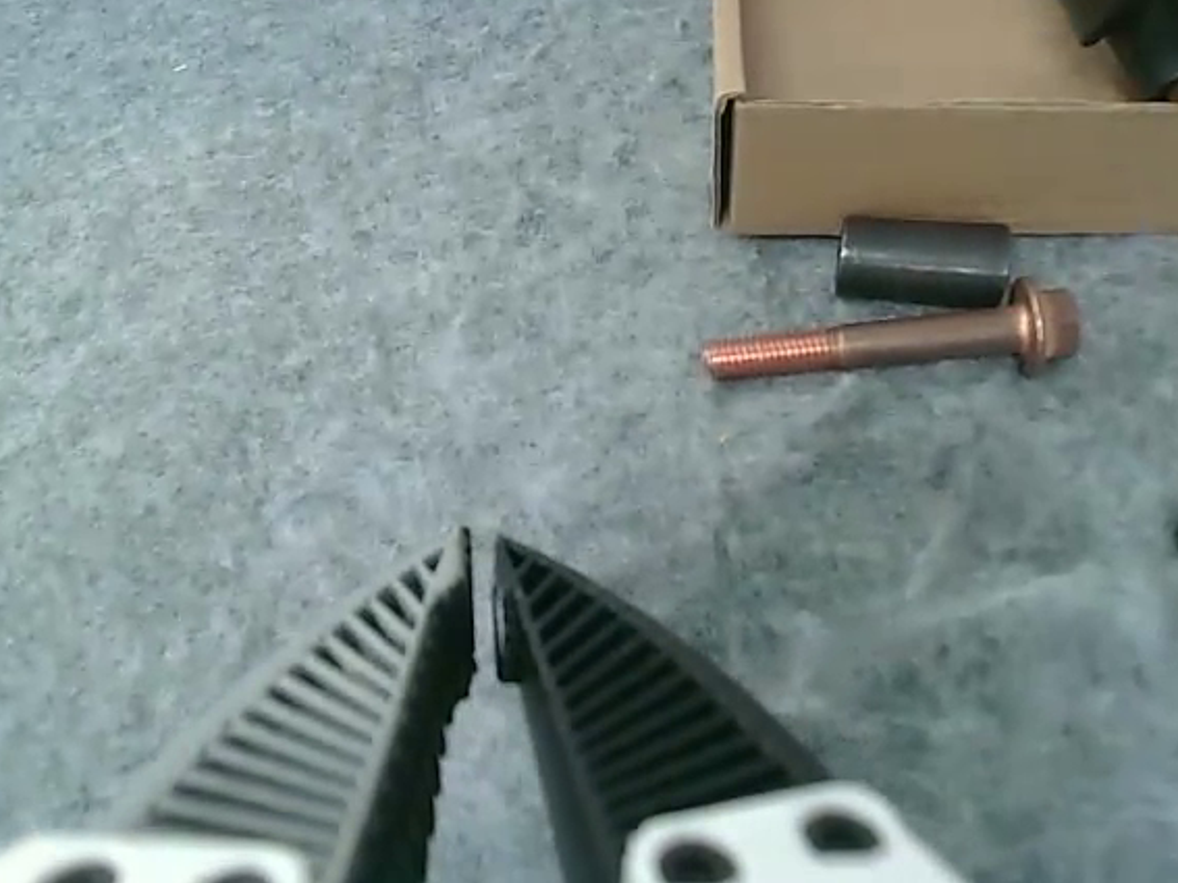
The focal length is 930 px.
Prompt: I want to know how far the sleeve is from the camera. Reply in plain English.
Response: Approximately 20.5 cm.

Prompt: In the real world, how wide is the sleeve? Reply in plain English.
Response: Probably around 1.8 cm.

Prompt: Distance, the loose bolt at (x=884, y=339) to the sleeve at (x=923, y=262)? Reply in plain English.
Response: ~2.0 cm

